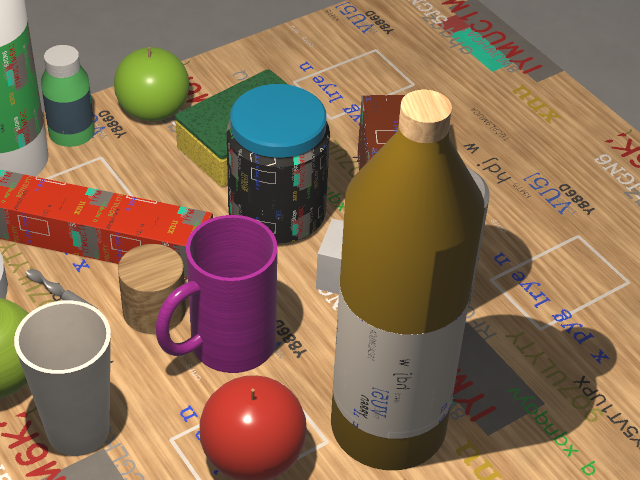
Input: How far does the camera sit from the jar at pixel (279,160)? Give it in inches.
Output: 41.2 in
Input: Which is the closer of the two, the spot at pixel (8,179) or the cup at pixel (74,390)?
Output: The cup at pixel (74,390)
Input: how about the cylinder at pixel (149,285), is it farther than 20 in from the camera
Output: Yep
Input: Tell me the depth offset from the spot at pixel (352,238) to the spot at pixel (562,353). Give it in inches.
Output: 8.8 in
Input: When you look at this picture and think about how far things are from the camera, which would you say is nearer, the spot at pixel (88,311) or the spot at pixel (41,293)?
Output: The spot at pixel (88,311)
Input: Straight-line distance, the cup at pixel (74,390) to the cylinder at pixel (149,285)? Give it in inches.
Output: 5.5 in
